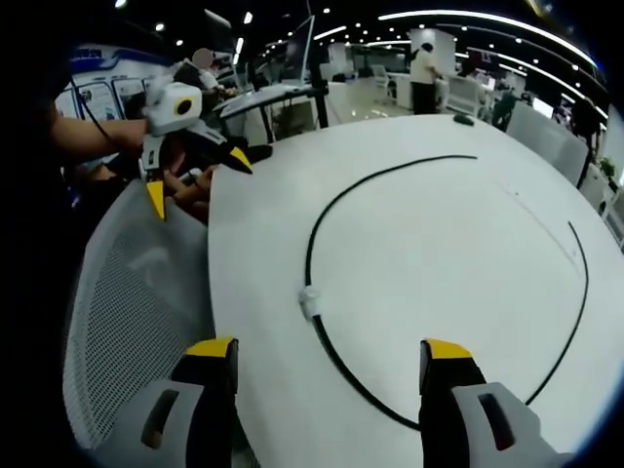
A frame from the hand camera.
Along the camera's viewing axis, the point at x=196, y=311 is 232 millimetres out.
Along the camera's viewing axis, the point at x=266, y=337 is 195 millimetres out.
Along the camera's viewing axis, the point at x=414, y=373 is 151 millimetres out.
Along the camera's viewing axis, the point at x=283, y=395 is 153 millimetres out.
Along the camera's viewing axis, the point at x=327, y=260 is 253 millimetres out.
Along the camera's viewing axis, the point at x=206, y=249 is 313 millimetres out.
